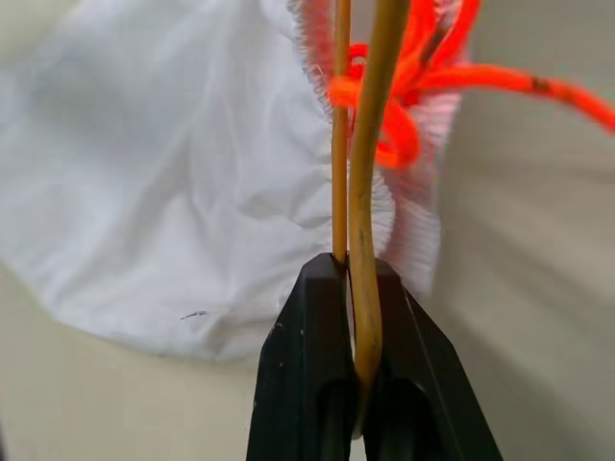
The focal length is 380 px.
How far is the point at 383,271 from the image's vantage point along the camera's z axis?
0.242 feet

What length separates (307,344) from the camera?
0.208 ft

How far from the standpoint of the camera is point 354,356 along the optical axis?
0.216 ft

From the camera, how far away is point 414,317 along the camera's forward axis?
0.221 feet

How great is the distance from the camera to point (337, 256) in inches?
3.26

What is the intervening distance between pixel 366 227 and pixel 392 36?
0.100 ft

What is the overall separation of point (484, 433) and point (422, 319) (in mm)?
20

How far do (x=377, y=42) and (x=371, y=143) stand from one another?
0.01 meters

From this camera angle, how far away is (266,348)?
0.06 m

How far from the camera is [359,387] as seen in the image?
2.55 inches

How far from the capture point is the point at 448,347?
0.06 meters

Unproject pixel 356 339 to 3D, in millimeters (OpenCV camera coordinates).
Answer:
(9, 19, 65)

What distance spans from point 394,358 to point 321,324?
0.01 meters

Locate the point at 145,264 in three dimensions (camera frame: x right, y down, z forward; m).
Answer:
(-0.065, 0.014, 0.153)

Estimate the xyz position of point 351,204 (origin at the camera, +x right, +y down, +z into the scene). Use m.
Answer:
(0.008, -0.005, 0.067)

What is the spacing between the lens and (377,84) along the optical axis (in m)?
0.05
